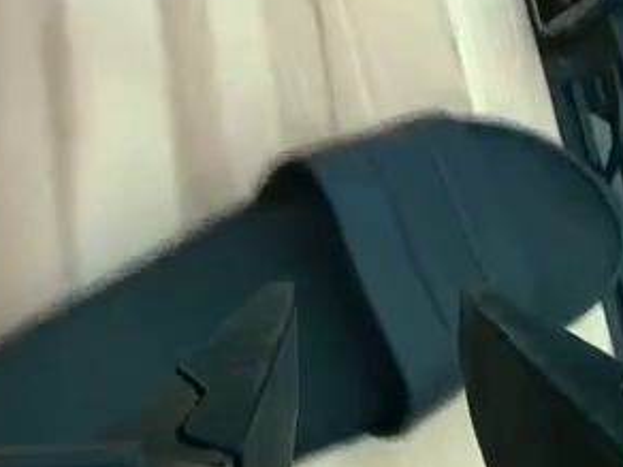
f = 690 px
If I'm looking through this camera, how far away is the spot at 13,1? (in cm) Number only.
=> 25.3
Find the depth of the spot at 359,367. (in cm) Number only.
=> 23.2
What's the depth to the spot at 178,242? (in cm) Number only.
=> 23.8
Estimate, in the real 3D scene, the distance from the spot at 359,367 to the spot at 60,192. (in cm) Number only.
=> 12.1
